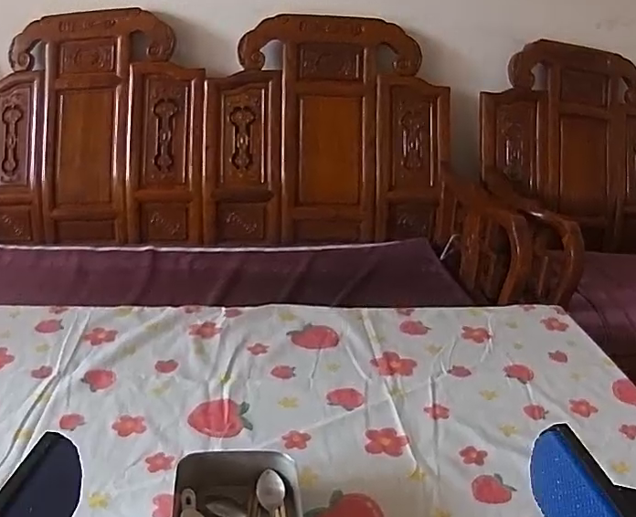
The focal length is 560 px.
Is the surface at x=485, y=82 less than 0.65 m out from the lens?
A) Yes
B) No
B
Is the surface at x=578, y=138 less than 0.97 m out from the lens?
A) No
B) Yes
A
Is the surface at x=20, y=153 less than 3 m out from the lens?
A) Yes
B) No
A
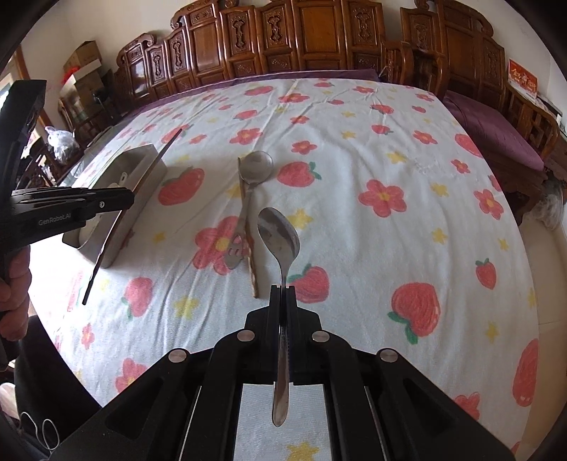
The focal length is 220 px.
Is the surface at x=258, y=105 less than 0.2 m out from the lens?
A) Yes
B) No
B
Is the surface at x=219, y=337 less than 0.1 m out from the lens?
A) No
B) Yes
A
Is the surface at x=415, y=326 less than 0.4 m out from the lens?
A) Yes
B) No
A
